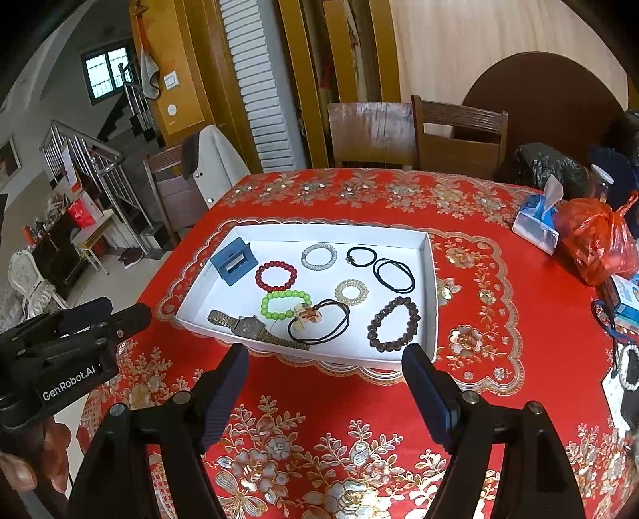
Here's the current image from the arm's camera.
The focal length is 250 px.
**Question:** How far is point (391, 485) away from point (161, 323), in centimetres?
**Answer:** roughly 39.9 centimetres

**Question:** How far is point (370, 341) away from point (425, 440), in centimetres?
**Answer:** roughly 13.3 centimetres

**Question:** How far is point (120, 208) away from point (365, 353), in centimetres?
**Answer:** roughly 241.8 centimetres

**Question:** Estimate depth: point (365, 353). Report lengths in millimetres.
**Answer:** roughly 272 millimetres

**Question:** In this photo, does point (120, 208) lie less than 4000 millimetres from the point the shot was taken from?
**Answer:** yes

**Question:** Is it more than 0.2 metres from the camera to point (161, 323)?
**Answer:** yes

